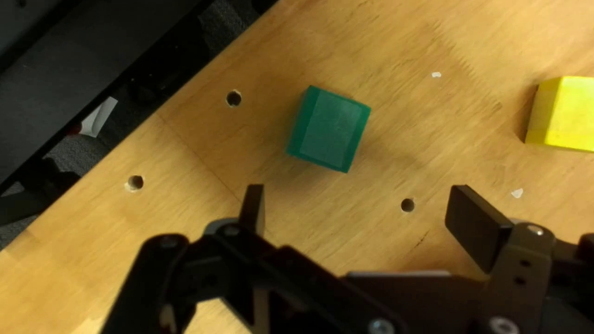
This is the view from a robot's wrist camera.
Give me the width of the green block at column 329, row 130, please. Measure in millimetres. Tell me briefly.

Just about 40 millimeters.

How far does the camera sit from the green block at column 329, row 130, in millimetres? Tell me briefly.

Close to 191 millimeters.

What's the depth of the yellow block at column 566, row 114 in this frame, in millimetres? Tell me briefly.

198 millimeters or so.

